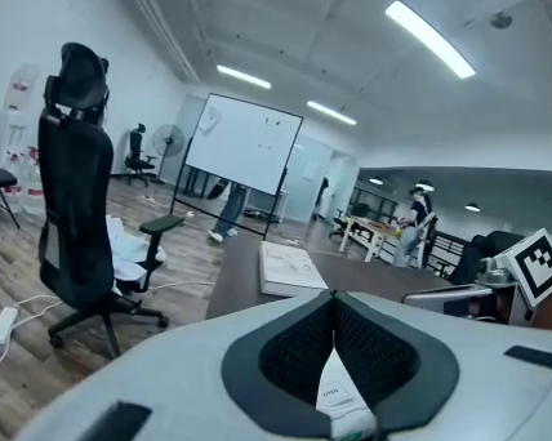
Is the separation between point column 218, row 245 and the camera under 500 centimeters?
Yes
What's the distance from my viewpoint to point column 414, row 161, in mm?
Approximately 3222 millimeters
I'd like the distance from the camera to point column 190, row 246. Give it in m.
Approximately 2.241 meters
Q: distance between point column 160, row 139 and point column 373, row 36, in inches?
Approximately 196.7 inches
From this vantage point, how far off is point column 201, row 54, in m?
Approximately 4.043 meters
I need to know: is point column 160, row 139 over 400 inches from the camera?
No
